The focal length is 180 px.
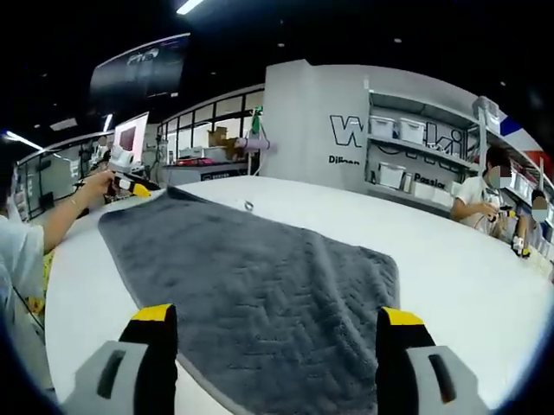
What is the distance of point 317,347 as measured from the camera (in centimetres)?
13.5

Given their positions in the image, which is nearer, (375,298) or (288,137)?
(375,298)

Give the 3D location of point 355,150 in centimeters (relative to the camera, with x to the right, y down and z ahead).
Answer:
(109.1, -100.9, 225.0)

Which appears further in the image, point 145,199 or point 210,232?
point 145,199

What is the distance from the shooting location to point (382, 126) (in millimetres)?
1551

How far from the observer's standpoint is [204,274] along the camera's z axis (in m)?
0.227

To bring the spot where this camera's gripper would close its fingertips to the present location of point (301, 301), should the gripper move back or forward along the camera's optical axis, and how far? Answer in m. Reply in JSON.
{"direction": "forward", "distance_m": 0.067}

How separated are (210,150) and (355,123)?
7.057 feet

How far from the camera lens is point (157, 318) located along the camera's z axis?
72 mm

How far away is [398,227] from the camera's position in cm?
46.2

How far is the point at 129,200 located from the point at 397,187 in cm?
234.5

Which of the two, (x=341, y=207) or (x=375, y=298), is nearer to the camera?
(x=375, y=298)

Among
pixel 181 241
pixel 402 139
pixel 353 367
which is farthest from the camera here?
pixel 402 139

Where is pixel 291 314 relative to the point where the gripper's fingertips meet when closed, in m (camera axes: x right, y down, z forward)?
(0.003, 0.042, 0.048)

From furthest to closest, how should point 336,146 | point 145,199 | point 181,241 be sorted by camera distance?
point 336,146, point 145,199, point 181,241

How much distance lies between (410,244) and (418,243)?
0.114ft

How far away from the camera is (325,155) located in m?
2.484

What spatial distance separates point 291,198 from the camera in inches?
26.66

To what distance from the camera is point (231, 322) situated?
160 mm

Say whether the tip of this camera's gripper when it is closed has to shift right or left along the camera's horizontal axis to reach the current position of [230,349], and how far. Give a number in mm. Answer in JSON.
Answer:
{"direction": "left", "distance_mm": 53}

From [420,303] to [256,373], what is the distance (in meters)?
0.232

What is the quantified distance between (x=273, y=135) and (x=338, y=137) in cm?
102.2

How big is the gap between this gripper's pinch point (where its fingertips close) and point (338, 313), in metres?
0.077

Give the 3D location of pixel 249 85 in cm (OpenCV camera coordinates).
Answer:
(-59.6, -295.8, 306.2)

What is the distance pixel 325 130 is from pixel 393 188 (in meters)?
1.287

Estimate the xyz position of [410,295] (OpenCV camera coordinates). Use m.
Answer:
(0.196, 0.107, 0.200)

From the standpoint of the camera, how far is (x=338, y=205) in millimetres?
635
